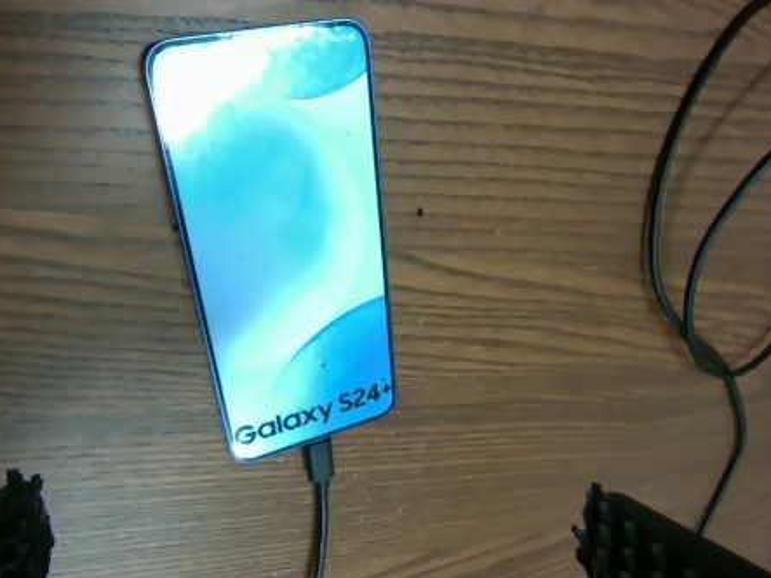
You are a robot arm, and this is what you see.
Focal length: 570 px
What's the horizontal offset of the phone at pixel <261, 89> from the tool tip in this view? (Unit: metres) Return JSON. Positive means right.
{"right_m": -0.018}
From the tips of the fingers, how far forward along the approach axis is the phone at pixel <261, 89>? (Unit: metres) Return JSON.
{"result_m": 0.127}
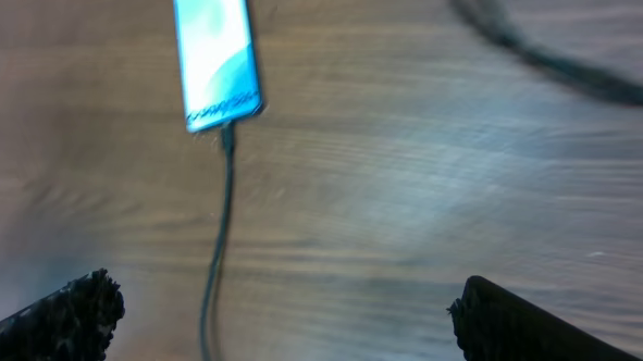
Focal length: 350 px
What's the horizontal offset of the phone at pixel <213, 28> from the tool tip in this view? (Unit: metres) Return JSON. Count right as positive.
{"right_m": -0.071}
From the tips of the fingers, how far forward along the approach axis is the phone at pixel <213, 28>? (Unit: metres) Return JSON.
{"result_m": 0.261}
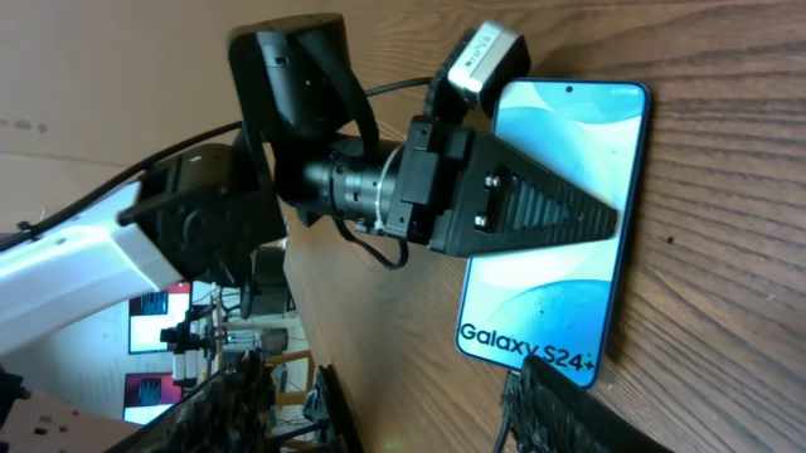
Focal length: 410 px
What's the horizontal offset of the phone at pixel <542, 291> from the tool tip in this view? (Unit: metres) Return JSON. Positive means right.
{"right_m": 0.079}
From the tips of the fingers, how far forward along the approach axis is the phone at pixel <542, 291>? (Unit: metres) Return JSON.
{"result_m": 0.122}
